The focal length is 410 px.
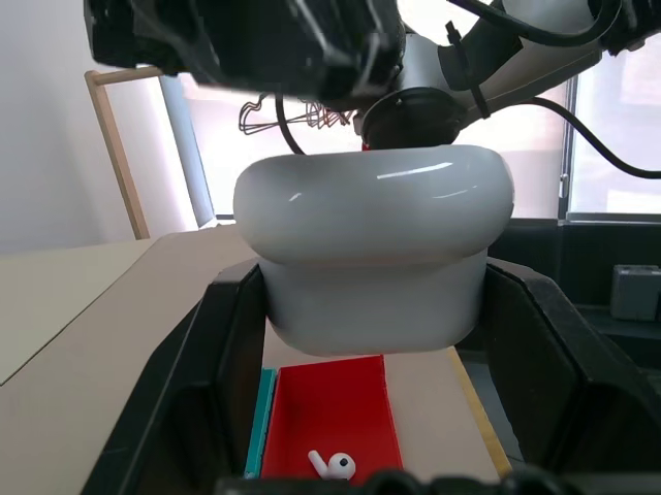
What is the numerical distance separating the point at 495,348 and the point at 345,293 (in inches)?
1.30

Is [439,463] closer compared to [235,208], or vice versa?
[235,208]

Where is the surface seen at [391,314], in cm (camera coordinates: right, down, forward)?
(1.4, 1.4, 8.8)

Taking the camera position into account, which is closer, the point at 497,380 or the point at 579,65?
the point at 497,380

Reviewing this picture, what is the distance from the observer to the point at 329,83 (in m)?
0.062

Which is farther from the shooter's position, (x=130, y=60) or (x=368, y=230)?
(x=130, y=60)

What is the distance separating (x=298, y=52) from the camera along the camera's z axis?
6.2cm

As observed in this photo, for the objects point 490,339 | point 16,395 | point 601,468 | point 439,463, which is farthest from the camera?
point 16,395

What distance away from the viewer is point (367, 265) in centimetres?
8.0

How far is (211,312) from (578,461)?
0.219ft

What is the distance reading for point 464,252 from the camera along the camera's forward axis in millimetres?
77

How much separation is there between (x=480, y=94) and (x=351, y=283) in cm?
22.5

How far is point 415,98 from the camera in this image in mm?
259

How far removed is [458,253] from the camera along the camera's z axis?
7.7 centimetres

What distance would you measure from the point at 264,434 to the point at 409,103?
0.226 metres

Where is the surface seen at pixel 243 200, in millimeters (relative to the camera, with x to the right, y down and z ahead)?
(-16, -9, 76)

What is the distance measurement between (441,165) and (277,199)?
0.098 ft

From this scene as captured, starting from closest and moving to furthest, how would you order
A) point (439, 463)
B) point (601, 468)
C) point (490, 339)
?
point (601, 468), point (490, 339), point (439, 463)

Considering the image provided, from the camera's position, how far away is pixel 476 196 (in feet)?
0.233

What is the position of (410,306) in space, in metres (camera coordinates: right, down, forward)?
(0.017, 0.013, 0.087)

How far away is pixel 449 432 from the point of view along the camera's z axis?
0.256m

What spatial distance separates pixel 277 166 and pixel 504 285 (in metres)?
0.050

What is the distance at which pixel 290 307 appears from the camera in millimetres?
91
